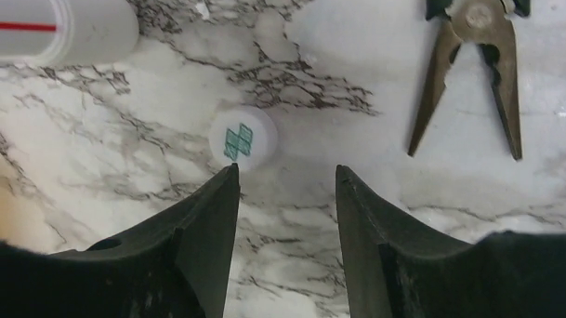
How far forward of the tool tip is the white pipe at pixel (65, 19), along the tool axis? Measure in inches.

1.2 in.

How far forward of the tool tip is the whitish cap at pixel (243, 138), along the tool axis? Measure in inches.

0.8 in.

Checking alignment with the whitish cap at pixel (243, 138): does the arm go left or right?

Left.

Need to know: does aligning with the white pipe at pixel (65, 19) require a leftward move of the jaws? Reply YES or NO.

YES.

